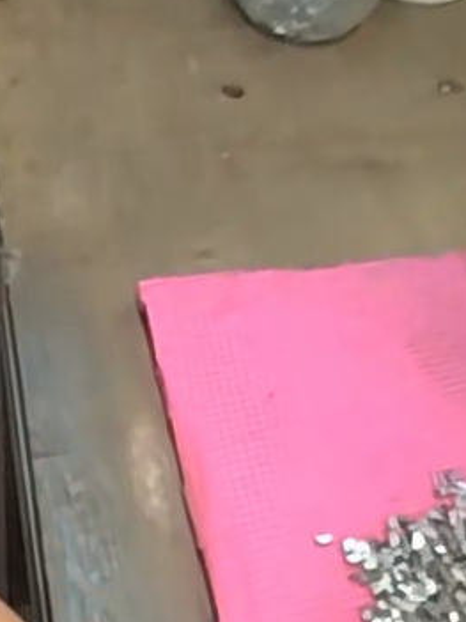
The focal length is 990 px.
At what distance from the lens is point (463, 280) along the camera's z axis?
473 millimetres

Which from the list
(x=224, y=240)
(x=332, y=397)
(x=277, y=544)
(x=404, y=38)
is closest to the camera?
(x=277, y=544)

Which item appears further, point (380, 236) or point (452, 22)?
point (452, 22)

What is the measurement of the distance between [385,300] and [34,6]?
26.4 cm

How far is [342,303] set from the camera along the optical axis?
453 mm

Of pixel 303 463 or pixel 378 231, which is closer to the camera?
pixel 303 463

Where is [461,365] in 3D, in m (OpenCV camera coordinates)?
(0.099, 0.023, 0.445)

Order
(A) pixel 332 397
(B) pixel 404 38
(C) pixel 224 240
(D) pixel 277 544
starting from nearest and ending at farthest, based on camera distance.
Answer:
(D) pixel 277 544
(A) pixel 332 397
(C) pixel 224 240
(B) pixel 404 38

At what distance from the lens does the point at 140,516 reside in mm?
395

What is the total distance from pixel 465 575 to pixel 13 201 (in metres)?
0.260

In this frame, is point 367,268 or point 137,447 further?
point 367,268

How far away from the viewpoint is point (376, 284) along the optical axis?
0.463 meters

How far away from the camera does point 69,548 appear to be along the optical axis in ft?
1.243

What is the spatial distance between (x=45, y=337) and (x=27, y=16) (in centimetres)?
21.0

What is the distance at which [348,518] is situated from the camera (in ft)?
1.296

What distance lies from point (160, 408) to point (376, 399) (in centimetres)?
9.1

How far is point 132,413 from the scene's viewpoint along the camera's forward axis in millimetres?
416

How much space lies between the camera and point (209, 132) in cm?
52.2

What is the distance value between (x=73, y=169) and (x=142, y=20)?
12.7cm

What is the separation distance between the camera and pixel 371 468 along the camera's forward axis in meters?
0.410

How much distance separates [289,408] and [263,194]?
5.18 inches

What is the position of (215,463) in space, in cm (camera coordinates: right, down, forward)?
(-0.8, 6.1, 40.3)

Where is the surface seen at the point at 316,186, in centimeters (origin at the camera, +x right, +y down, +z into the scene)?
(4.3, -6.5, 51.9)
